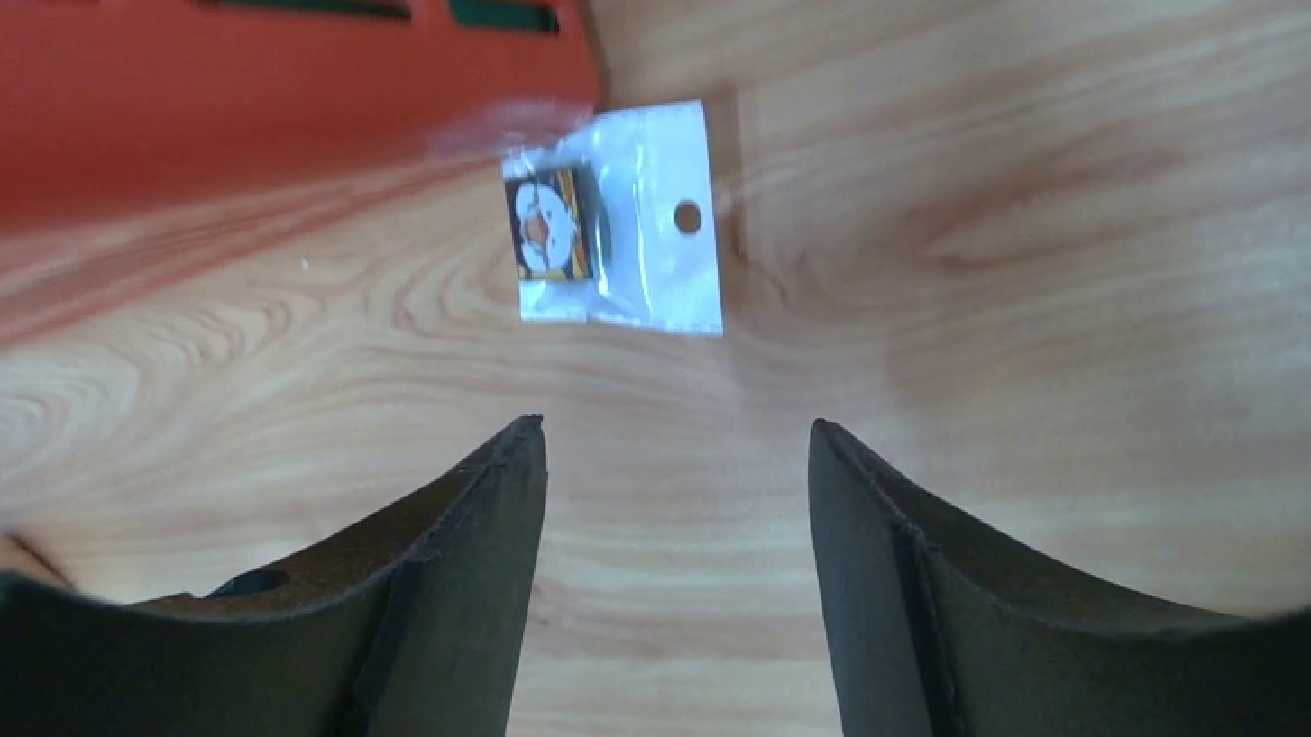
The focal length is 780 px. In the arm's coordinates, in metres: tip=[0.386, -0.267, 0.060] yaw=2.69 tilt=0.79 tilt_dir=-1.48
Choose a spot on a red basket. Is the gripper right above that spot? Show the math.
Red basket: pixel (175, 65)
Spot straight below the gripper: (763, 376)
Offset right in the picture: about -0.027 m
Offset up in the picture: about 0.062 m
Picture right, in the arm's axes = (cos(yaw), sin(yaw)) = (cos(2.69), sin(2.69)) = (-0.900, 0.436)
Picture up, in the arm's axes = (-sin(yaw), cos(yaw)) = (-0.436, -0.900)
Move = offset right * picture right + offset up * picture up = -0.027 * (-0.900, 0.436) + 0.062 * (-0.436, -0.900) = (-0.003, -0.068) m
New position = tip + move = (0.386, -0.267) + (-0.003, -0.068) = (0.383, -0.335) m
Distance to move = sqrt((-0.003)^2 + (-0.068)^2) = 0.068 m
Lined up (within 0.02 m)? 0.068 >= 0.02, so no
